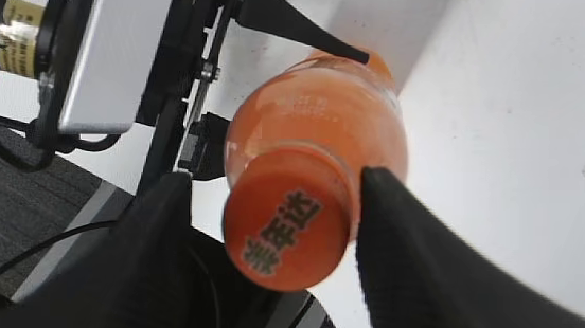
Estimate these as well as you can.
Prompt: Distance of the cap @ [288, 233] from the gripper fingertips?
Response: ~11 millimetres

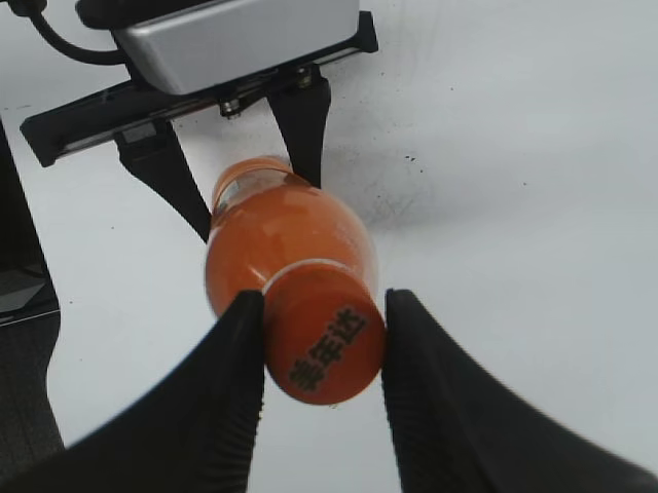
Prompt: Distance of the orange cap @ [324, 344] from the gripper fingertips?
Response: ~14 millimetres

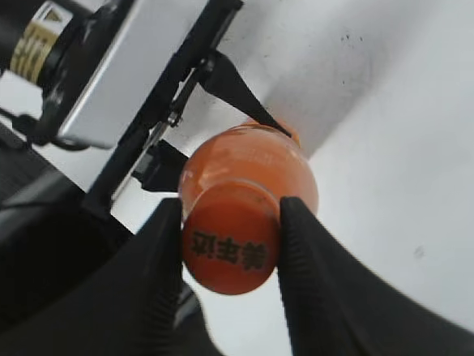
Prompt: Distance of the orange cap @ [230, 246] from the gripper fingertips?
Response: ~8 millimetres

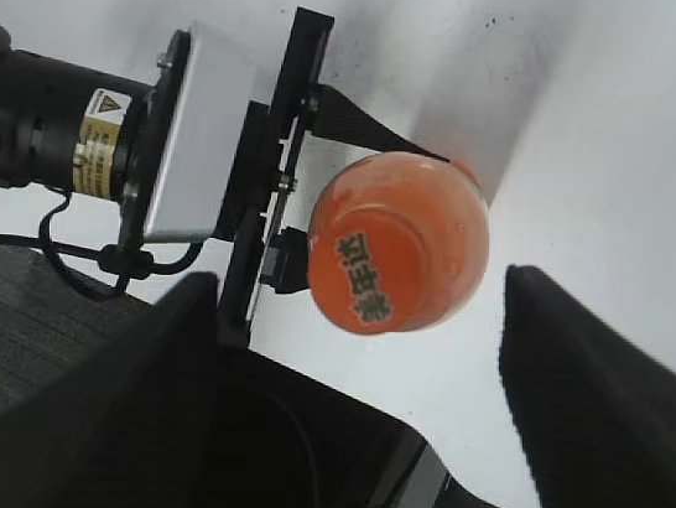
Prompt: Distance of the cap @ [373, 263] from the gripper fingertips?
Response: ~26 millimetres

